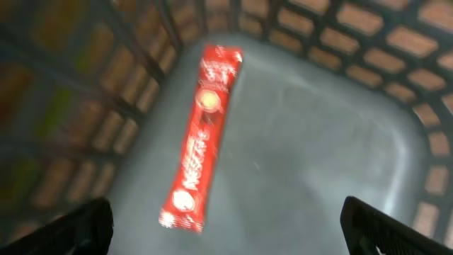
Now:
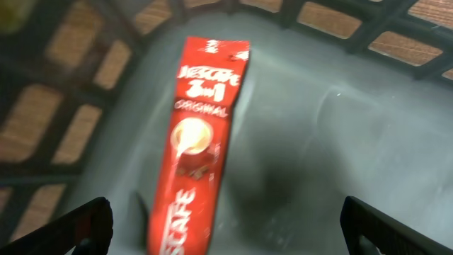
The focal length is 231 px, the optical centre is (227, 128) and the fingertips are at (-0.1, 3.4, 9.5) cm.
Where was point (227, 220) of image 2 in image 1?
[226, 151]
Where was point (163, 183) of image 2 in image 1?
[192, 125]
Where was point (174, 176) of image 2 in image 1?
[197, 123]
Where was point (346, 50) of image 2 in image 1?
[297, 57]
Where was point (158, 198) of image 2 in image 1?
[188, 134]
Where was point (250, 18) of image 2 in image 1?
[242, 37]
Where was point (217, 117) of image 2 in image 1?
[222, 91]
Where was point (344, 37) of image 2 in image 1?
[294, 49]
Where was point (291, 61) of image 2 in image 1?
[266, 63]
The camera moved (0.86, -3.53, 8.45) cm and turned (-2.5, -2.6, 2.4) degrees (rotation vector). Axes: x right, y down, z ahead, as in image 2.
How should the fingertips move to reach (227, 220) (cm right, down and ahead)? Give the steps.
In image 1: (226, 151)
Lens distortion: small
Without the rotation = (226, 151) rotated by (2.5, 2.6, -2.4) degrees = (237, 141)
Disparity in y = 141 − 220 = -79 px
Pixels from centre = 141 − 128 = 13 px
Depth = (focal length × move down − pixels from centre × move ahead) ÷ disparity = (231 × (-3.53) − 13 × 8.45) ÷ (-79) = (-815.43 − 109.85) ÷ (-79) = -925.28 ÷ (-79) = 11.7 cm
Right of the camera = (x − centre x) × depth ÷ focal length = (227 − 227) × 11.7 ÷ 231 = 0.0 cm
Down from the camera = (y − centre y) × depth ÷ focal length = (220 − 128) × 11.7 ÷ 231 = 4.7 cm
From the fingertips = (right, down, depth) − fingertips = (0.0, 4.7, 11.7) − (-0.1, 3.4, 9.5) = (0.1, 1.3, 2.2) cm
Between the fingers? no
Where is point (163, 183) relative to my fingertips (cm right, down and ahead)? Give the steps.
In image 1: (192, 125)
Lens distortion: small
Without the rotation = (192, 125) rotated by (2.5, 2.6, -2.4) degrees = (202, 116)
Disparity in y = 116 − 183 = -67 px
Pixels from centre = 116 − 128 = -12 px
Depth = (focal length × move down − pixels from centre × move ahead) ÷ disparity = (231 × (-3.53) − (-12) × 8.45) ÷ (-67) = (-815.43 − (-101.4)) ÷ (-67) = -714.03 ÷ (-67) = 10.7 cm
Right of the camera = (x − centre x) × depth ÷ focal length = (163 − 227) × 10.7 ÷ 231 = -3.0 cm
Down from the camera = (y − centre y) × depth ÷ focal length = (183 − 128) × 10.7 ÷ 231 = 2.5 cm
From the fingertips = (right, down, depth) − fingertips = (-3.0, 2.5, 10.7) − (-0.1, 3.4, 9.5) = (-2.9, -0.9, 1.2) cm
Between the fingers? maybe
